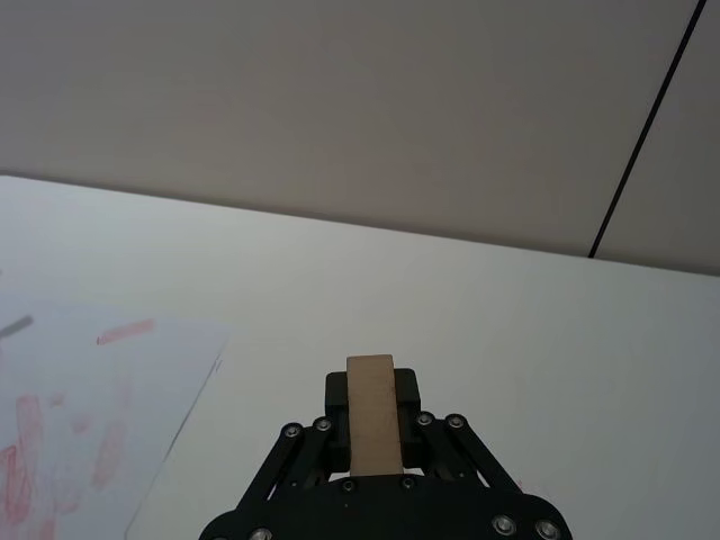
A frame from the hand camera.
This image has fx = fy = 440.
From the camera, how far is point [641, 334]? Measure in meters. 0.334 metres
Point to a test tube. no test tube in view
Give the depth of point [111, 339] relative to the camera. Measure in meters. 0.328 metres
